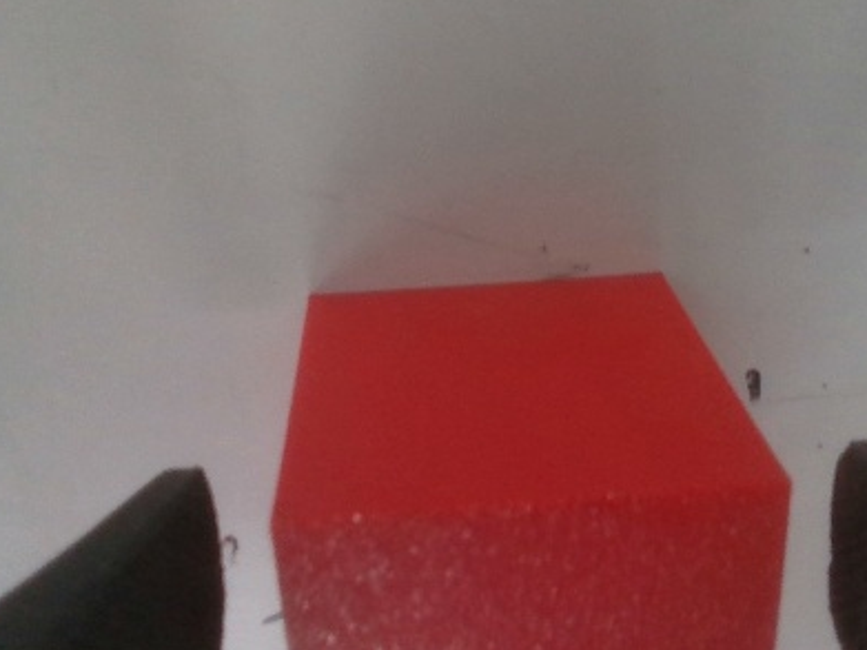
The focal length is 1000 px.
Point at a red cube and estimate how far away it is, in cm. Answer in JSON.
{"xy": [531, 513], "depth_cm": 9.4}
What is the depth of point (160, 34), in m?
0.12
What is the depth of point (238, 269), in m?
0.13
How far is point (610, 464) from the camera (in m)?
0.10
